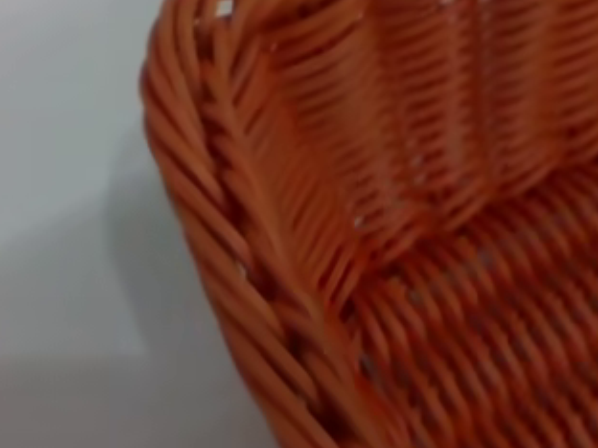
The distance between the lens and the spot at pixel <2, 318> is 0.315 m.
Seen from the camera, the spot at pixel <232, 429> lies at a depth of 0.300 m.
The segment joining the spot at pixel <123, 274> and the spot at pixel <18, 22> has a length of 0.093 m.
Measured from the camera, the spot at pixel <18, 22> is 0.357 m away.
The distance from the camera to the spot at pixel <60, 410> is 0.304 m.
